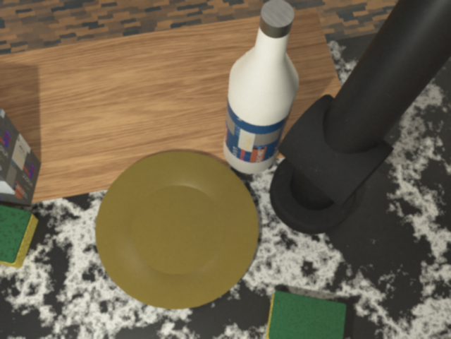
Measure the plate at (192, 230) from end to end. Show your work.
Actual span ≈ 20.9 cm
Endpoints: (95, 230), (258, 230)
Apparent span = 258 - 95 = 163 px
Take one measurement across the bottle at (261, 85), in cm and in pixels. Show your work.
Actual span ≈ 7.2 cm
Endpoints: (229, 83), (297, 89)
Apparent span = √((297 - 229)² + (89 - 83)²) = 68 px
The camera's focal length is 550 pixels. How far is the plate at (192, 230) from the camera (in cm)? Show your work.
Distance = focal length × actual span / apparent span = 550 × 20.9 / 163 = 70.5 cm
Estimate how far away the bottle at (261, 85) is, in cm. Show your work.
Distance = focal length × actual span / apparent span = 550 × 7.2 / 68 = 58.2 cm
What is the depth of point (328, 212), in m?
0.710
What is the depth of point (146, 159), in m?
0.748
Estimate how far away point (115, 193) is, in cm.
73.1
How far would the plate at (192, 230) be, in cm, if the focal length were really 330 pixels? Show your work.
Distance = focal length × actual span / apparent span = 330 × 20.9 / 163 = 42.3 cm
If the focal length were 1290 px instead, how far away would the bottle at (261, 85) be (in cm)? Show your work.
Distance = focal length × actual span / apparent span = 1290 × 7.2 / 68 = 136.6 cm
